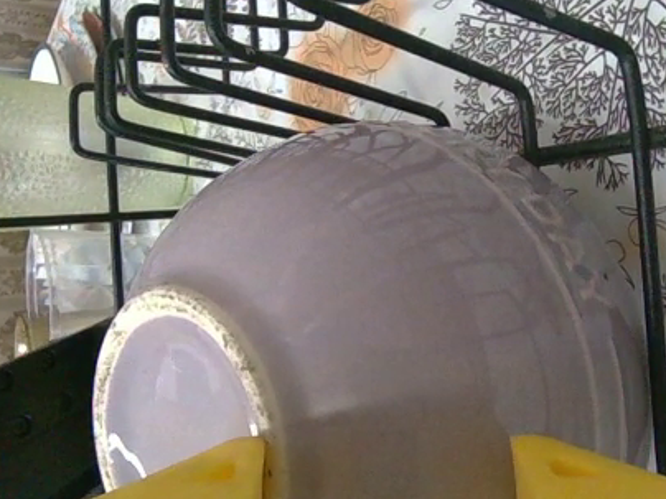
Please compute the straight-line distance between the point at (399,147) and the point at (159,493). Report lengths in millimetres.
67

Please compute the straight-line distance between the point at (37,214) and the point at (492,93). Report lengths in millimetres.
242

Please compute the straight-line distance between the point at (274,401) and the point at (421,149). Report lengths in millimetres.
51

